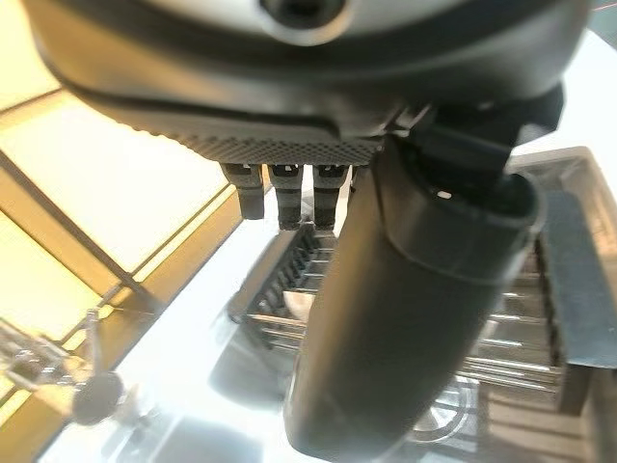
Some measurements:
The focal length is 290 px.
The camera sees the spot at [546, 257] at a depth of 283 mm.
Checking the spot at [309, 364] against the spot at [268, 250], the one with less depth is the spot at [309, 364].
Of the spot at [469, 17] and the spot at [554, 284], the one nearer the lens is the spot at [469, 17].
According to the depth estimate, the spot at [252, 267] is 413 mm from the camera.
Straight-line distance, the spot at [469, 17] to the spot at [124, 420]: 374 mm.
